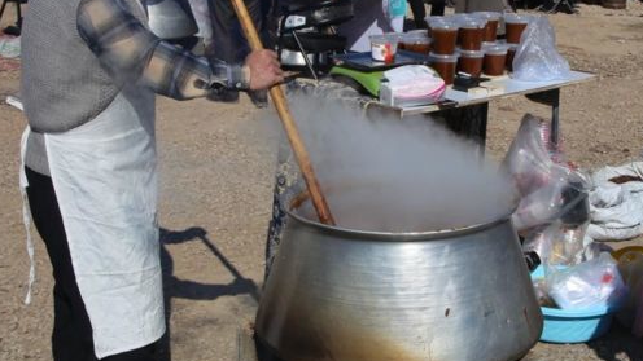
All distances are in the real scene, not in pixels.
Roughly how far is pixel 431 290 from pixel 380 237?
0.19 metres

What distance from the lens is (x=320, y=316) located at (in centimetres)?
268

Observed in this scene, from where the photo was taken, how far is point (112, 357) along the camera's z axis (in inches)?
125

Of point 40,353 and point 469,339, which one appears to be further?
point 40,353

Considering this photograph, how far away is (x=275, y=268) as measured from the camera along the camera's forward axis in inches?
115

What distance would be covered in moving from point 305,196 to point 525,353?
33.1 inches

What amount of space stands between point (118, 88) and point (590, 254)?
2600 millimetres

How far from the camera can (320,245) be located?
2.68 meters

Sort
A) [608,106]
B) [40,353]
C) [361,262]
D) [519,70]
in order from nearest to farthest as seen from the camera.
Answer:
[361,262], [40,353], [519,70], [608,106]

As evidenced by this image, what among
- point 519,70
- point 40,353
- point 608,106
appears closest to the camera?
point 40,353

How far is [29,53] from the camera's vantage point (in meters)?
2.96

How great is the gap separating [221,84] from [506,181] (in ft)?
3.39

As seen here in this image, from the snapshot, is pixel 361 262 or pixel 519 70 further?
pixel 519 70

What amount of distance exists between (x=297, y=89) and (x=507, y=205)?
1575 mm

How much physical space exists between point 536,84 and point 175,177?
2.54 meters

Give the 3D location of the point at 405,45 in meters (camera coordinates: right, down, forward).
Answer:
(0.45, -0.72, 5.25)

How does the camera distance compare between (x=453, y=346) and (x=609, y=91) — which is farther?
(x=609, y=91)

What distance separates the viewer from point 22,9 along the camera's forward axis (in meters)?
13.0

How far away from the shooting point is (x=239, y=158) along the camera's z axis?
22.5 feet

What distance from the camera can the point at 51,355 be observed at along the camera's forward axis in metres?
4.22

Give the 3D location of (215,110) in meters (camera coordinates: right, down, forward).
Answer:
(-0.87, -0.58, 8.29)

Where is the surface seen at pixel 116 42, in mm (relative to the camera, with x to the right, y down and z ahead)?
(-564, -383, 2781)

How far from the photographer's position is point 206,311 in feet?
15.0
